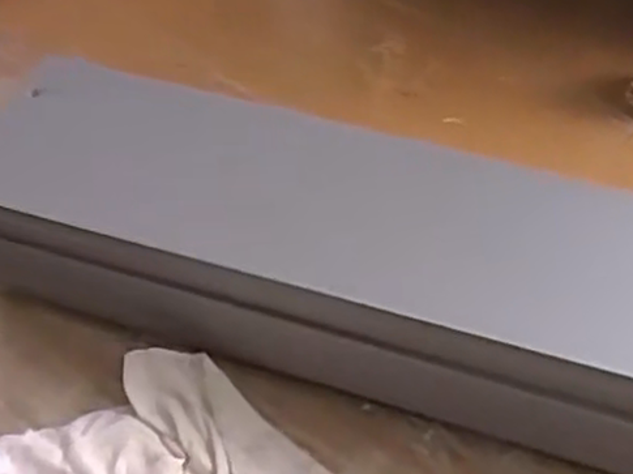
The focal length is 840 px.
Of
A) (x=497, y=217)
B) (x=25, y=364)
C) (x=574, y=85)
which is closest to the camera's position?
(x=497, y=217)

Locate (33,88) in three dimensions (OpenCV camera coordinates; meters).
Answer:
(-0.188, -0.100, 0.577)

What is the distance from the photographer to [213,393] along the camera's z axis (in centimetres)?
53.8

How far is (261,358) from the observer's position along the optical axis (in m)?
0.548

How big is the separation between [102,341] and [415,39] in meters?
0.412

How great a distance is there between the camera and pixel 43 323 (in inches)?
23.58

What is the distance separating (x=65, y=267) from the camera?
1.801 feet

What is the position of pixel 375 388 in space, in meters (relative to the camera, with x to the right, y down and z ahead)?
(0.037, 0.091, 0.524)

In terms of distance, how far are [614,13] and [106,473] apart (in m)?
0.633

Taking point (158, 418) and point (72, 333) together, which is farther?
point (72, 333)

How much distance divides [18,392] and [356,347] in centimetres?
22.1

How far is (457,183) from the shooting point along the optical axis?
0.523 meters

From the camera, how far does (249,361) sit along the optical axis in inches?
21.79

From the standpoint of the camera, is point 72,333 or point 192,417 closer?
point 192,417

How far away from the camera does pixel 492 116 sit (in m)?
0.717

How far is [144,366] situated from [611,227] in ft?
0.970

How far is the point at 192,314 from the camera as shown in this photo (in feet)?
1.764

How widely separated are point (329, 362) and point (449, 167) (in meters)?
0.140

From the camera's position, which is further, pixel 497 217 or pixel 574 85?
pixel 574 85

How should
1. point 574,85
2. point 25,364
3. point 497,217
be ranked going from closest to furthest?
point 497,217 < point 25,364 < point 574,85

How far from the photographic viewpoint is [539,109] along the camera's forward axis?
2.383 ft

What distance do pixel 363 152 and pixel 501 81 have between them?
10.68 inches

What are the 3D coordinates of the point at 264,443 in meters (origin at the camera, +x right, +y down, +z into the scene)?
(-0.030, 0.122, 0.525)
